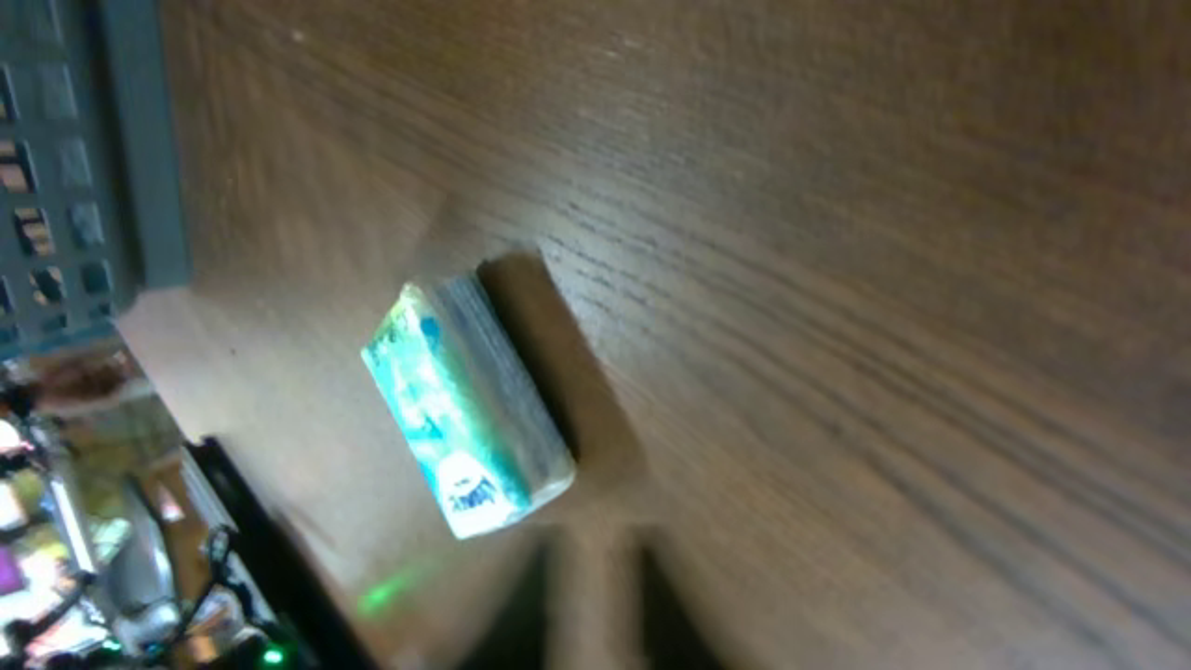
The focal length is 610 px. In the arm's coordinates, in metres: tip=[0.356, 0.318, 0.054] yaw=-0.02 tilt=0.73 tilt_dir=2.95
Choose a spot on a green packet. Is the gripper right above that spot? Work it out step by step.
Green packet: at (440, 360)
Spot straight below the gripper: (769, 422)
Gap right in the image ~ -0.091 m
Gap up in the image ~ -0.001 m
Image right, in the arm's axes = (cos(yaw), sin(yaw)) = (cos(-0.02), sin(-0.02)) = (1.000, -0.020)
Image up, in the arm's axes = (-sin(yaw), cos(yaw)) = (0.020, 1.000)
Move = gap right * image right + gap up * image up = -0.091 * (1.000, -0.020) + (-0.001) * (0.020, 1.000) = (-0.091, 0.001) m
New position = tip + move = (0.356, 0.318) + (-0.091, 0.001) = (0.265, 0.319) m
Length of the move = sqrt((-0.091)**2 + 0.001**2) = 0.091 m
Lined up (within 0.02 m)? 0.091 >= 0.02, so no
